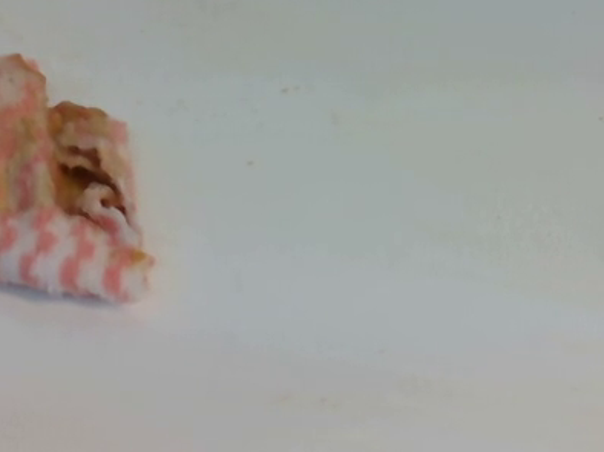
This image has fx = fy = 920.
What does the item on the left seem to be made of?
Soft, fuzzy fabric
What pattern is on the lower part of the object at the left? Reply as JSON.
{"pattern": "wavy stripes", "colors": ["pink", "white"]}
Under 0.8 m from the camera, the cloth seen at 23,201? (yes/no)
Yes.
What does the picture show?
A crumpled, stained pink and white cloth lies at the left of a mostly bare, pale surface with a few small specks on it.
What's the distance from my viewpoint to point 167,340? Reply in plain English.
Roughly 0.323 m from the viewpoint.
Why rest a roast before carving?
Resting lets the juices redistribute so that less runs out when the meat is cut.
